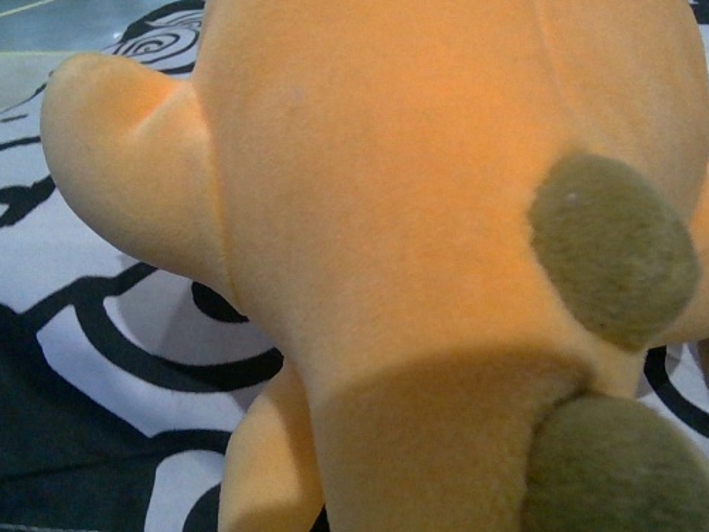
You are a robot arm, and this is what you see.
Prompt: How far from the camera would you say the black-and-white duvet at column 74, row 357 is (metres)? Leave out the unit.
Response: 0.183

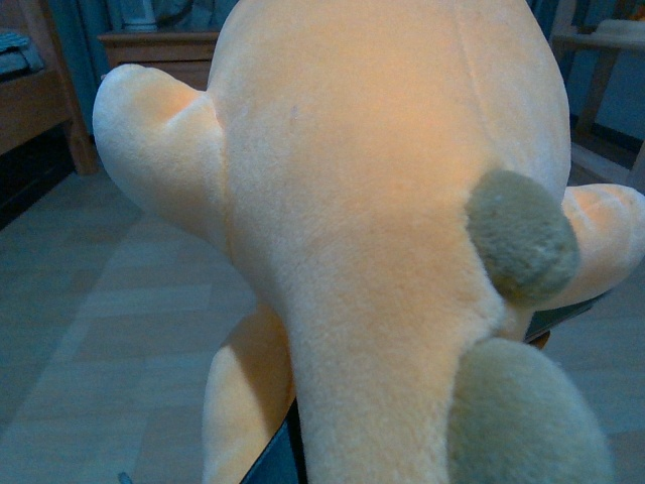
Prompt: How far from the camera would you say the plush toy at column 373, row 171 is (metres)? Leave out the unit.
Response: 0.068

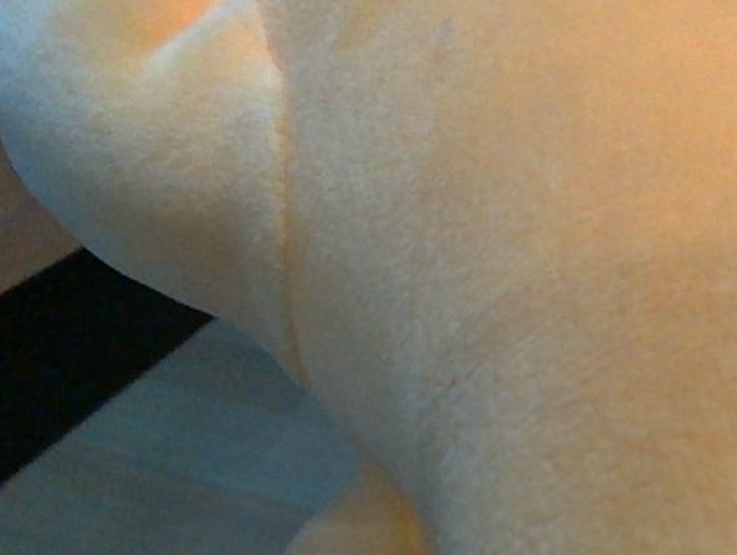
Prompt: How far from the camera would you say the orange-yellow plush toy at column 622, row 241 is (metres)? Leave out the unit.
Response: 0.064

